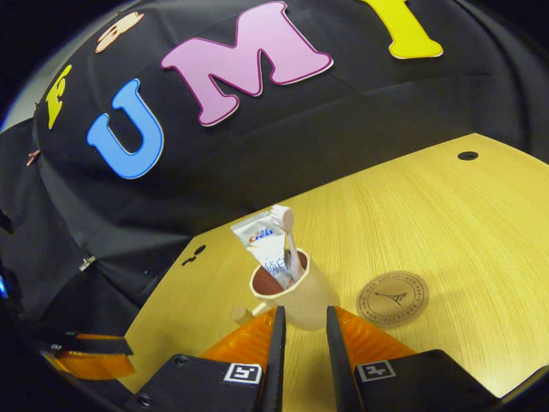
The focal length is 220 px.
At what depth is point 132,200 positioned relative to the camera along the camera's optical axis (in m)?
0.698

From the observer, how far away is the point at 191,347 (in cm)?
34.6

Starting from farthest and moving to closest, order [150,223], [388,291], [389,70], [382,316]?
[150,223], [389,70], [388,291], [382,316]

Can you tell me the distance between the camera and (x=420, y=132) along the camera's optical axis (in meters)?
0.469

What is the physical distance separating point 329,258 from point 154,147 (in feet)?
1.936

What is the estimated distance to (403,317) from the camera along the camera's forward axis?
17.5 centimetres

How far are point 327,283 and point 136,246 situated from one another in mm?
864

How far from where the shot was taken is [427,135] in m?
0.470

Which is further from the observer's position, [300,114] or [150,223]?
[150,223]

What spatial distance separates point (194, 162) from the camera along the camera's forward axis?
609 mm

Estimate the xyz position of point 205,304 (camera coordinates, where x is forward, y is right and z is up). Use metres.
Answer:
(0.450, -0.173, -0.267)

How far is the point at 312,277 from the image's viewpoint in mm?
208

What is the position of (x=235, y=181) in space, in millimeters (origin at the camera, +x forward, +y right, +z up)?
(647, -120, 85)

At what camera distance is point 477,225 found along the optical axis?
0.203 metres

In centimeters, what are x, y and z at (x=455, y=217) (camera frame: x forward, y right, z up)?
(24.5, 27.9, -1.6)

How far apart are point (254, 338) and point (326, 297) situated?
15.0 centimetres

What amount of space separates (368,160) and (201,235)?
0.704 m

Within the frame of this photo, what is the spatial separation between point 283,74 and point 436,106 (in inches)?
16.75

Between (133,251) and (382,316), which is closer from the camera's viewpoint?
(382,316)

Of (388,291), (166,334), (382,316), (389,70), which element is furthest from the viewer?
(166,334)

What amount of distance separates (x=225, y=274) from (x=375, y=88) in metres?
0.657

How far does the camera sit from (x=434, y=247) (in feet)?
0.752

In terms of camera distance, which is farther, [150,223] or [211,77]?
[150,223]
